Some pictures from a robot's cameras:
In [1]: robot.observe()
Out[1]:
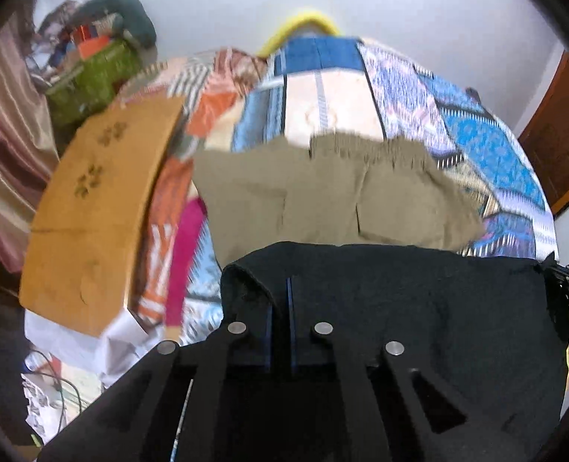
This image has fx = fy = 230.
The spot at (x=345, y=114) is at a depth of 33.5 cm.
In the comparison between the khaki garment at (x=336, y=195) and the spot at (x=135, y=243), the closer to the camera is the khaki garment at (x=336, y=195).
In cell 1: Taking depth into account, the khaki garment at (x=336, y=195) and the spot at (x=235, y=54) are 63.5 cm apart.
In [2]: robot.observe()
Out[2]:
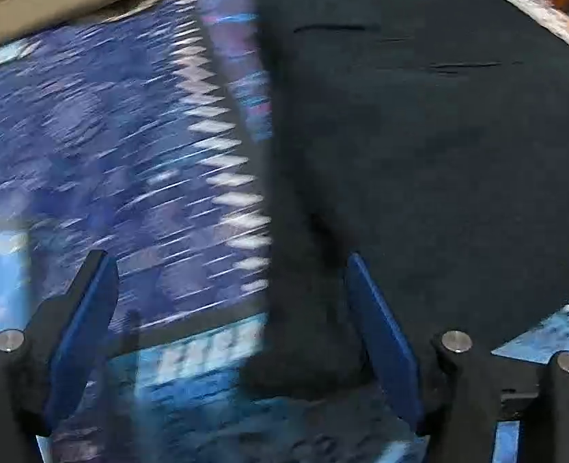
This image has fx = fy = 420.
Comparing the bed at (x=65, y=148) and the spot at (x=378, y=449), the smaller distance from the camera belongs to the spot at (x=378, y=449).
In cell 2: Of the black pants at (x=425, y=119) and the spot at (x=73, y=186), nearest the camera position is the black pants at (x=425, y=119).
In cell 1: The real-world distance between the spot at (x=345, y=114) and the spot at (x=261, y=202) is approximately 23.5 cm.
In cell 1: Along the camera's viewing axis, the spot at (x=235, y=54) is 54.7 cm out.
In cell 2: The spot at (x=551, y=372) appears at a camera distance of 7.0 cm.
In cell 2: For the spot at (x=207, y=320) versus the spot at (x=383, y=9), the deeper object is the spot at (x=383, y=9).
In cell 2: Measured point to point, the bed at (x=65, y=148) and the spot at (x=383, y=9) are 18.3 cm apart.
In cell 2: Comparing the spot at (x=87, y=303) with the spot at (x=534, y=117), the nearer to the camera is the spot at (x=87, y=303).
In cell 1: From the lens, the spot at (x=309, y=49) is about 42.1 cm away.
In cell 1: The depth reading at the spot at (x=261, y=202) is 22.3 cm.
